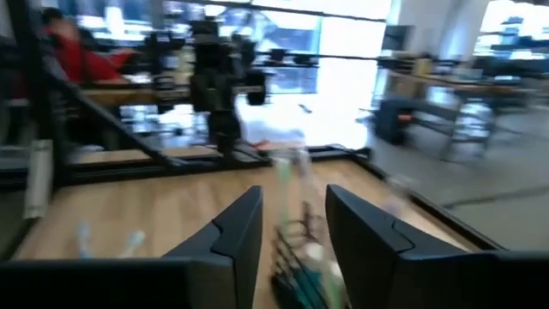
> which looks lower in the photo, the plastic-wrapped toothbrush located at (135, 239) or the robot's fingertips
the plastic-wrapped toothbrush located at (135, 239)
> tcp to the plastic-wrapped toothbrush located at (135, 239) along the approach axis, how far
27.3 cm
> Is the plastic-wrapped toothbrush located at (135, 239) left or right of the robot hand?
left
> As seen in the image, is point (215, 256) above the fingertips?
no
